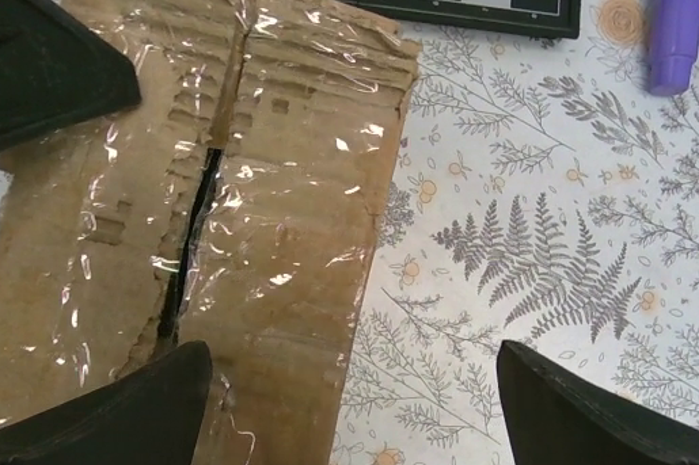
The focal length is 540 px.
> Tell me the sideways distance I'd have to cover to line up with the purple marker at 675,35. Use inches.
8.9 right
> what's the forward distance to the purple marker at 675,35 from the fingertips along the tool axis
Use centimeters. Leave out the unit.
29.5
